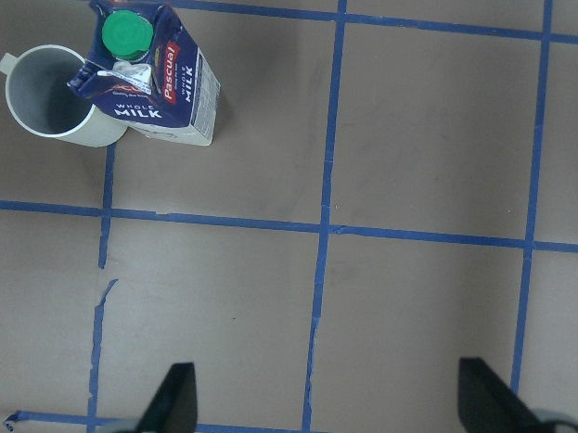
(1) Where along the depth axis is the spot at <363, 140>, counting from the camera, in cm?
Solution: Roughly 48.5 centimeters from the viewpoint.
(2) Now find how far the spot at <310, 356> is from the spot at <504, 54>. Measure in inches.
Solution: Somewhere around 16.2 inches.
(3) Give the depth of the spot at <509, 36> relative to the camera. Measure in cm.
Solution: The depth is 48.1 centimeters.
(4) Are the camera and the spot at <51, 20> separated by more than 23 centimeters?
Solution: yes
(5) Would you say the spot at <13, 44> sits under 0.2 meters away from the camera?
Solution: no
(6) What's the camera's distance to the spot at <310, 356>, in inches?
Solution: I'd estimate 19.5 inches.
